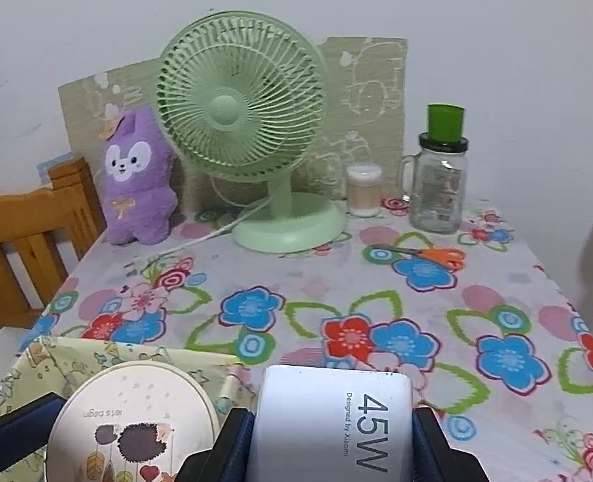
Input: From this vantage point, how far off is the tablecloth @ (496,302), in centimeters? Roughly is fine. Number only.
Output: 42
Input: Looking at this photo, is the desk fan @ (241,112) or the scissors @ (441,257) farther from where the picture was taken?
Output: scissors
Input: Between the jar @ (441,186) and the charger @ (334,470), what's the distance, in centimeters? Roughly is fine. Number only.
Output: 50
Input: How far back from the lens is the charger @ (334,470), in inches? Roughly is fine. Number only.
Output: 3
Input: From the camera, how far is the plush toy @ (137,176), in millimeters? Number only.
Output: 584
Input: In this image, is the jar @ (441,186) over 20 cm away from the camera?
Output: Yes
